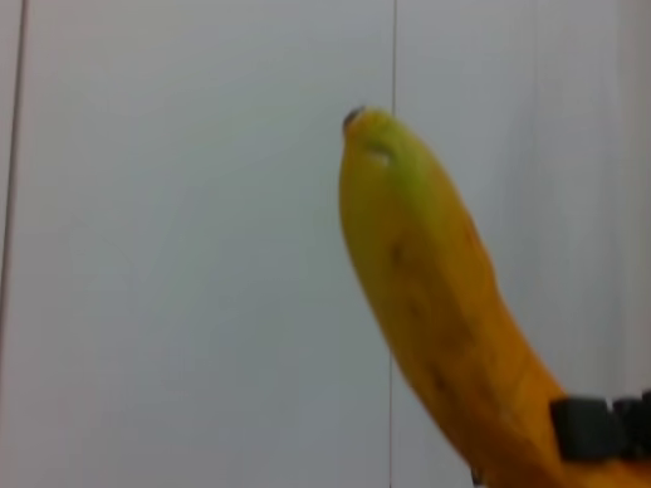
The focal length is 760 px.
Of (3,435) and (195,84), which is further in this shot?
(195,84)

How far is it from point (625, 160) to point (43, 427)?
118.9 centimetres

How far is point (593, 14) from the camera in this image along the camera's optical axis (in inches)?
49.19

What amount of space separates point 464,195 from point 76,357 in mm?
509

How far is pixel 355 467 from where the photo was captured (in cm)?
62.4

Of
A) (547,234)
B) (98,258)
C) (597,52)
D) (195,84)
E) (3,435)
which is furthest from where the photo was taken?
(597,52)

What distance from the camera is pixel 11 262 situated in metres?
0.382

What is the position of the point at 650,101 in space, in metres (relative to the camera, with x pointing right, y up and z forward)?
(0.627, 0.276, 1.529)

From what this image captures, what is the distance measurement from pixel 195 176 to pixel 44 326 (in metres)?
0.144

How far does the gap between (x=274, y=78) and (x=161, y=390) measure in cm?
24.4

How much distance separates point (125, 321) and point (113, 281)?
2.5 centimetres

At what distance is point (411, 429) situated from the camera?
70.2 cm

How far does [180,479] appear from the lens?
0.468 metres

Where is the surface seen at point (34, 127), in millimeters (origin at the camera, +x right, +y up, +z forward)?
(-152, 61, 397)

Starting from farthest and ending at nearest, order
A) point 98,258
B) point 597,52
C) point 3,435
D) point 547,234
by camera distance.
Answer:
point 597,52 > point 547,234 > point 98,258 > point 3,435

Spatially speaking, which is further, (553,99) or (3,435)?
(553,99)

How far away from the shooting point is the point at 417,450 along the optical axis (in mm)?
709

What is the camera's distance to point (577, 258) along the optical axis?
43.75 inches

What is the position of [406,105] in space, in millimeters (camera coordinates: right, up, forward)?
(76, 131, 727)

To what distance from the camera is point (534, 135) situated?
1.001 meters

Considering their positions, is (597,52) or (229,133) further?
(597,52)

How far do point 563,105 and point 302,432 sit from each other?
0.718 metres

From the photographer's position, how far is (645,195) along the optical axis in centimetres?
145.8
